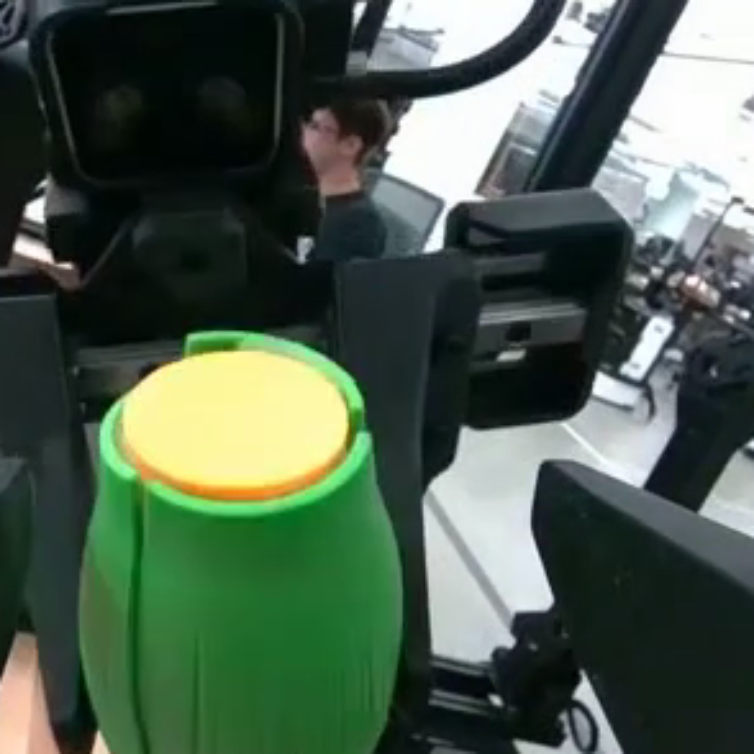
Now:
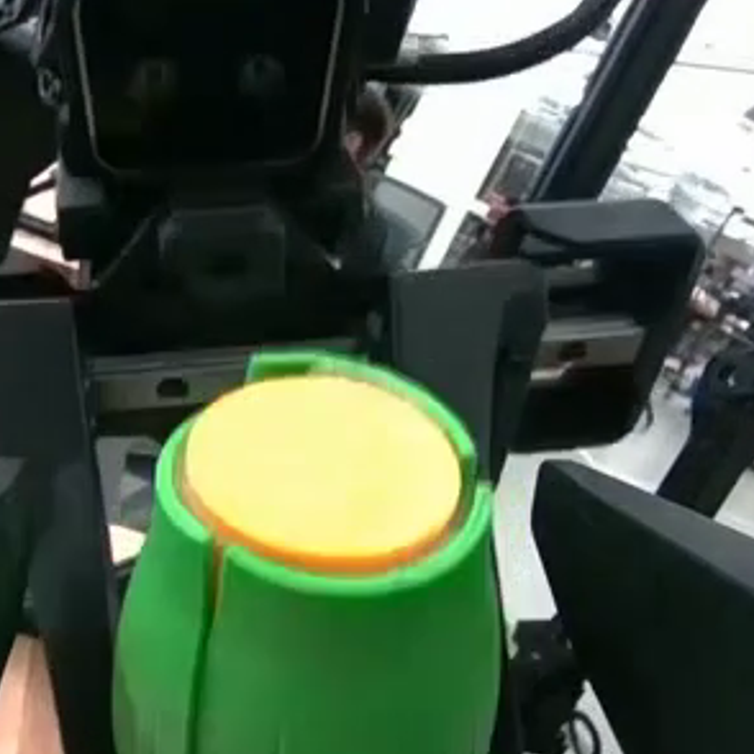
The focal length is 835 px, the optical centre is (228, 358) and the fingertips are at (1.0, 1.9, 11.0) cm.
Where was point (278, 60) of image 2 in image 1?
[233, 80]
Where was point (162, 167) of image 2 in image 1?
[137, 178]
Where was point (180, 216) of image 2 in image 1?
[152, 220]
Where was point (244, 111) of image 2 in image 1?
[205, 126]
